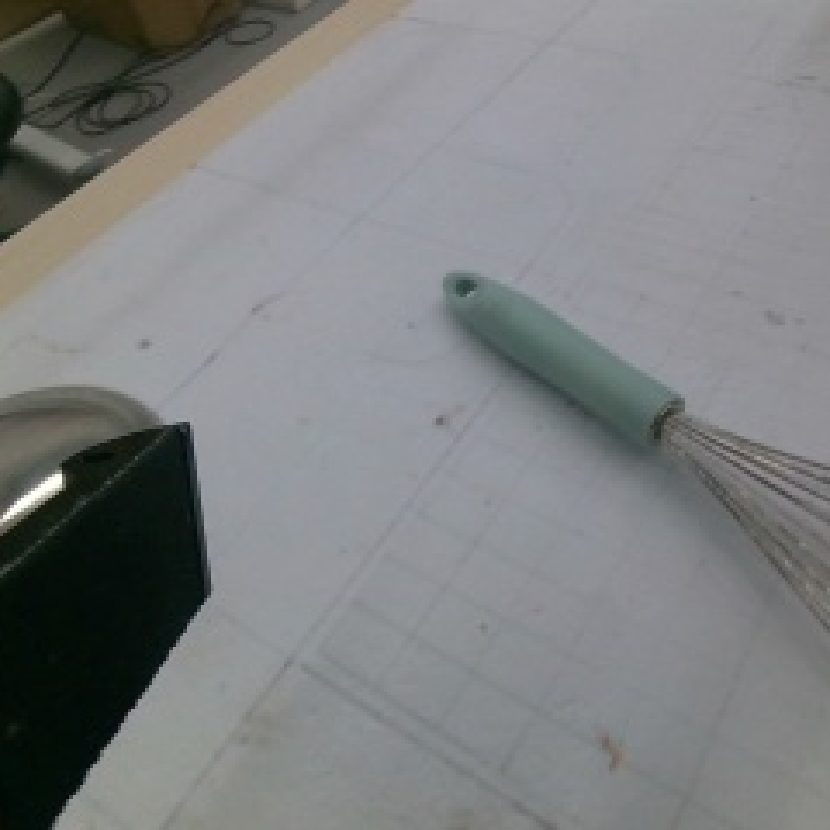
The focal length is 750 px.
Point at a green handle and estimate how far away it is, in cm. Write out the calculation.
Position in the image: (631, 402)
Opposite edges: (542, 374), (572, 327)
Apparent span = √((572 − 542)² + (374 − 327)²) = 56 px
Physical span ≈ 2.1 cm
Depth = focal length × physical span / apparent span = 750 × 2.1 / 56 = 28.1 cm
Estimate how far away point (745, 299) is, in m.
0.325
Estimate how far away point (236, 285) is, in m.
0.368
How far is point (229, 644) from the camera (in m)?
0.248
